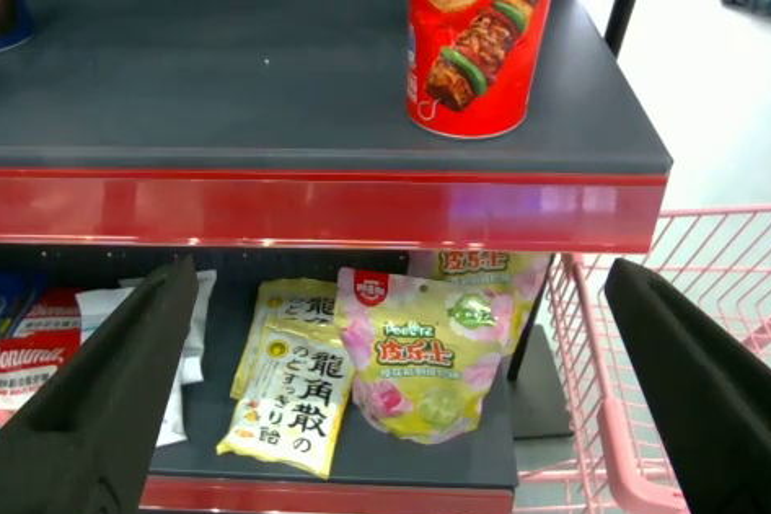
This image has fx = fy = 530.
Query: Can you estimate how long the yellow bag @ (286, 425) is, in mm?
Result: 180 mm.
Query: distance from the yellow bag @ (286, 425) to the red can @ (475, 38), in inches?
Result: Estimated: 19.2 in.
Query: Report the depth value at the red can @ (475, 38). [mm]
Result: About 238 mm from the camera.
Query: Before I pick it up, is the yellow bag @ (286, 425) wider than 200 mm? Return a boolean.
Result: False
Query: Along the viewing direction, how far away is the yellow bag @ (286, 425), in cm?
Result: The camera is 62.0 cm from the yellow bag @ (286, 425).
